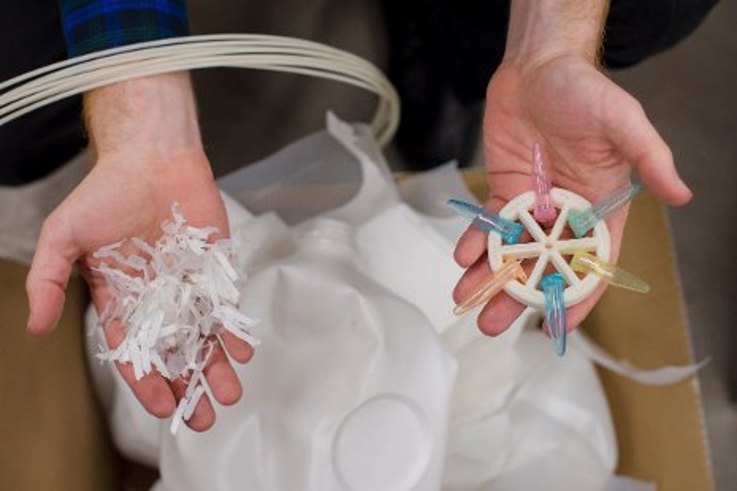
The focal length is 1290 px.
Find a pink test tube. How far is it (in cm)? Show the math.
Pixel: (542, 187)
Edges: (536, 143), (546, 222)
Apparent span = sqrt((546 - 536)^2 + (222 - 143)^2) = 80 px
Physical span: about 4.3 cm
Distance from the camera = focal length * physical span / apparent span = 1290 * 4.3 / 80 = 69.3 cm
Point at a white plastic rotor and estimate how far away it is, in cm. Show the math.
Pixel: (549, 249)
Edges: (500, 213), (596, 285)
Apparent span = sqrt((596 - 500)^2 + (285 - 213)^2) = 120 px
Physical span: about 6.3 cm
Distance from the camera = focal length * physical span / apparent span = 1290 * 6.3 / 120 = 67.7 cm
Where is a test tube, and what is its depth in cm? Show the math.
Pixel: (555, 309)
Edges: (552, 274), (560, 355)
Apparent span = sqrt((560 - 552)^2 + (355 - 274)^2) = 81 px
Physical span: about 4.2 cm
Distance from the camera = focal length * physical span / apparent span = 1290 * 4.2 / 81 = 66.9 cm
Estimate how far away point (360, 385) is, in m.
0.758
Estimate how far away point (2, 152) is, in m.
0.918
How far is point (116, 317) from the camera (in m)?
0.711
